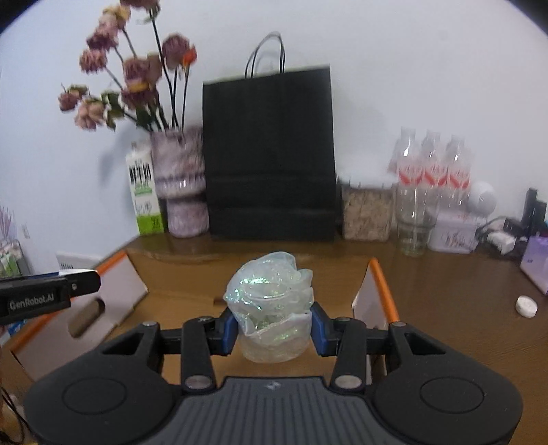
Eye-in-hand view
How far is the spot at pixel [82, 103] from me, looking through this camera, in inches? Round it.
14

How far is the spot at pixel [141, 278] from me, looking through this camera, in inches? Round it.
13

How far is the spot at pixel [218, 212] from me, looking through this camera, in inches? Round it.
20

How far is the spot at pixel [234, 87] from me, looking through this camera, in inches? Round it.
16

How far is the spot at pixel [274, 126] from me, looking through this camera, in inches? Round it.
16

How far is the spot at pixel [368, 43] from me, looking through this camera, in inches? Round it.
15

